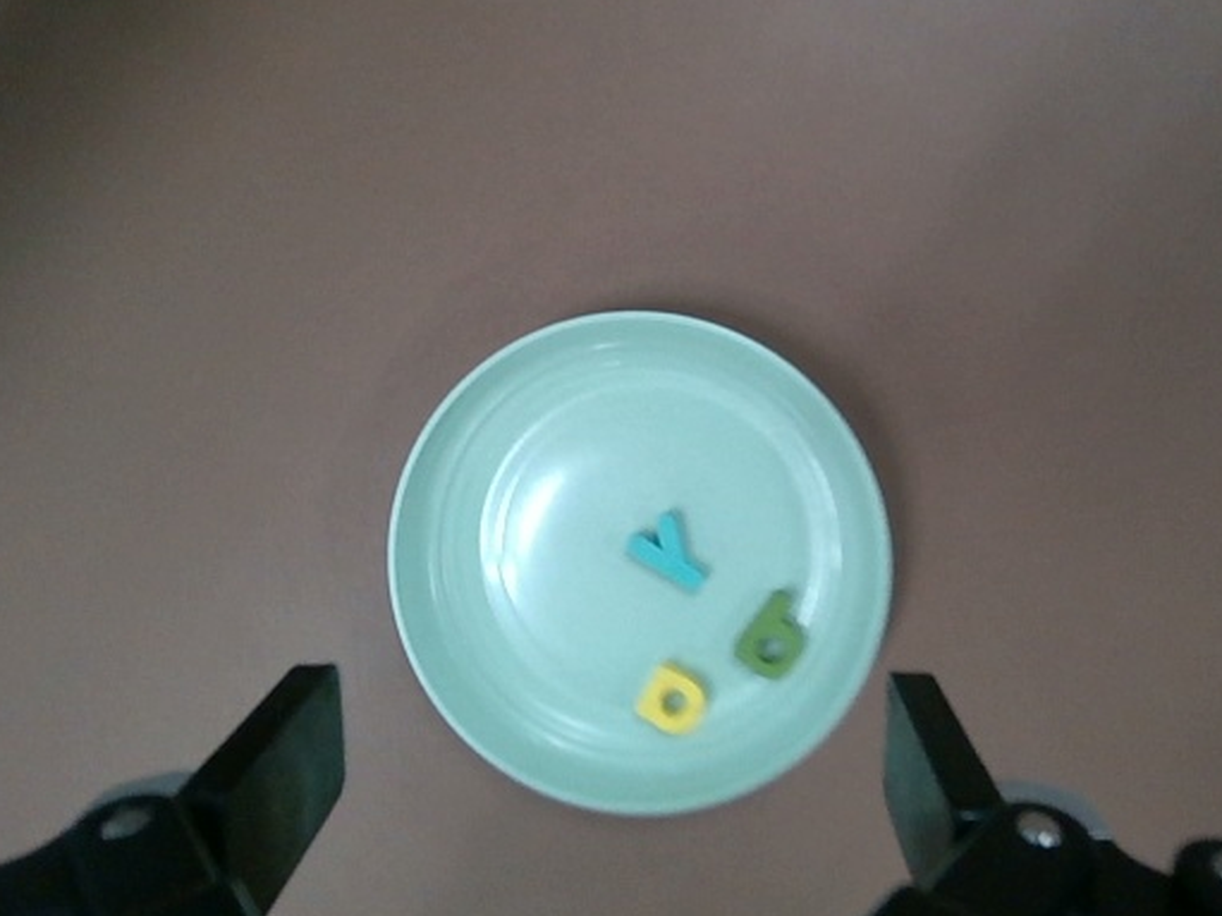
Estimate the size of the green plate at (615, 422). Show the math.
Real size ≈ 19.7 cm
Edge pixels: (390, 564), (890, 564)
Size in the image = 890 − 390 = 500 px
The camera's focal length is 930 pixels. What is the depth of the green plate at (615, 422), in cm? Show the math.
Depth = focal length × real size / size in the image = 930 × 19.7 / 500 = 36.6 cm
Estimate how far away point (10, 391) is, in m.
0.408
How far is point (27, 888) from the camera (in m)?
0.101
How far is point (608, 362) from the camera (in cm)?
37.2
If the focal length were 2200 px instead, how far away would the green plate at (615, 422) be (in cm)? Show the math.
Depth = focal length × real size / size in the image = 2200 × 19.7 / 500 = 86.7 cm
